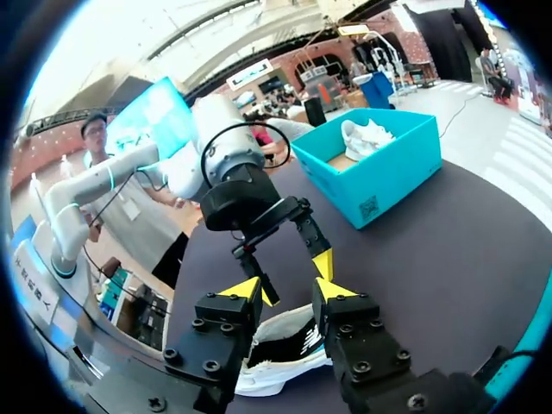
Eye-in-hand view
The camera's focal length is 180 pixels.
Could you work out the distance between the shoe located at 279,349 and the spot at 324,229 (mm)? 281 mm
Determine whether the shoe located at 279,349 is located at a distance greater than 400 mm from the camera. no
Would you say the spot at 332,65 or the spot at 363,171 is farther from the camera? the spot at 332,65
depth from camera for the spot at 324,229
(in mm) 415 mm
